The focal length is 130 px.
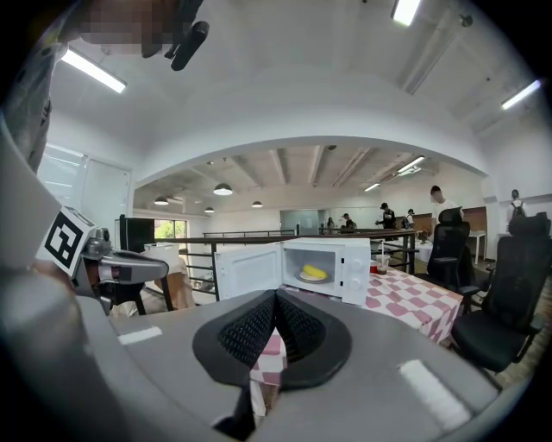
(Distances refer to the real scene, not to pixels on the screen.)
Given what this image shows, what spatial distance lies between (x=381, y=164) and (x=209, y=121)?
214.74 inches

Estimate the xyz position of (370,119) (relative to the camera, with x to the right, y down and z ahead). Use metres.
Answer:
(1.296, -1.432, 1.293)

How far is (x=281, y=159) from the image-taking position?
434.7 centimetres

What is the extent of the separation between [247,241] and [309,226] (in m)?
4.255

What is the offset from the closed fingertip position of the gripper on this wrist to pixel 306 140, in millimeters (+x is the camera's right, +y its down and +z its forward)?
(382, -1098, 1366)

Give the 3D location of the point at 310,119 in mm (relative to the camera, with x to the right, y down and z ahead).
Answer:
(442, -1345, 1412)

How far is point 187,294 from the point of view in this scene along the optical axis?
134.3 centimetres

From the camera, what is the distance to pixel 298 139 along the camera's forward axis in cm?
146.1

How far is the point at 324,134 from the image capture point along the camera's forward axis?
1.376 meters

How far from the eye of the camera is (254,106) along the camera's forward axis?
4.981 ft

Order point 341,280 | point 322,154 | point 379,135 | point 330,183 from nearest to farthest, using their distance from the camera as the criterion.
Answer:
point 341,280, point 379,135, point 322,154, point 330,183

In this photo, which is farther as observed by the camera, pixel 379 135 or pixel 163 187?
pixel 163 187

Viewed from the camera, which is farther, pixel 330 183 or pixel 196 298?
pixel 330 183

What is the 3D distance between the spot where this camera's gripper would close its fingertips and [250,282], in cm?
49.2

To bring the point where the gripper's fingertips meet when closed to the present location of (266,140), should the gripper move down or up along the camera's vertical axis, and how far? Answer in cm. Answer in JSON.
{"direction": "up", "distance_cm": 108.7}

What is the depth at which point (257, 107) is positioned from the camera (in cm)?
151.2

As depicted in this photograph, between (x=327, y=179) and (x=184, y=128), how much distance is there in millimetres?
5119

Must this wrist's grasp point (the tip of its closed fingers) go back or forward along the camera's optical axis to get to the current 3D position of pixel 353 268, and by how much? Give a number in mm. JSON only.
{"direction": "forward", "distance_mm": 344}

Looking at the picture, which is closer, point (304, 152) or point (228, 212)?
point (304, 152)

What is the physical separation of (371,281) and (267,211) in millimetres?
4837

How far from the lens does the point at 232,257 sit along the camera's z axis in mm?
473

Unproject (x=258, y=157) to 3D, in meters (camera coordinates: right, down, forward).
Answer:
(-0.632, -2.204, 4.116)

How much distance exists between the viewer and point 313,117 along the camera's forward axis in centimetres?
140.9

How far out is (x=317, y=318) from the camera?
0.064 meters

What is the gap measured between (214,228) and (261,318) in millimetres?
6106

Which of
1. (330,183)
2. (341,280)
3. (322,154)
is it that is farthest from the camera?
(330,183)

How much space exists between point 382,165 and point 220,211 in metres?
6.903
